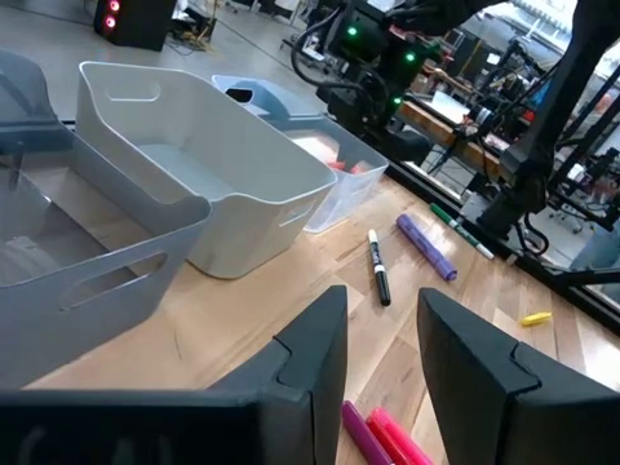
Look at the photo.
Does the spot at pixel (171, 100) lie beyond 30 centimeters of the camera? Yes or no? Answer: Yes
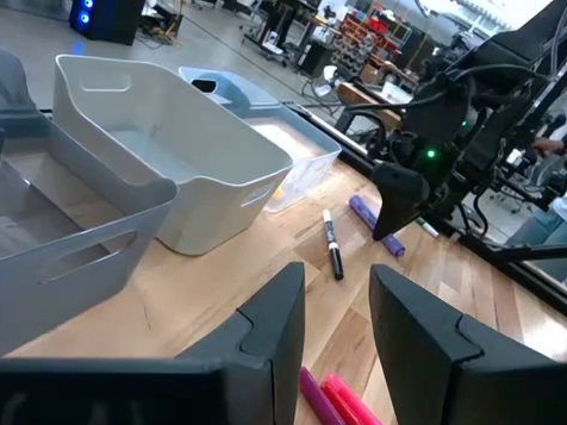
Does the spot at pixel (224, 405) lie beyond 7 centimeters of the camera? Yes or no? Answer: No
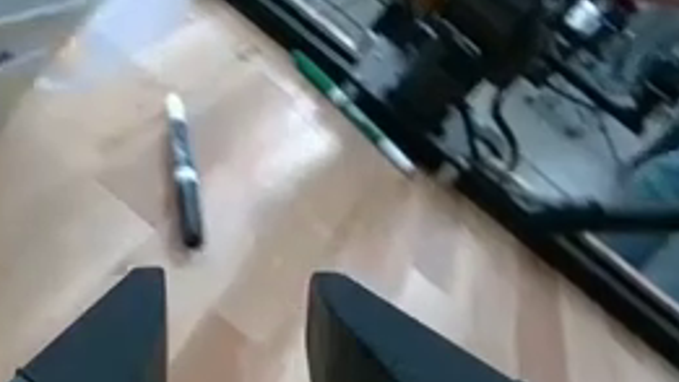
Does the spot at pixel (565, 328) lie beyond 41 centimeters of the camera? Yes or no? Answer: Yes
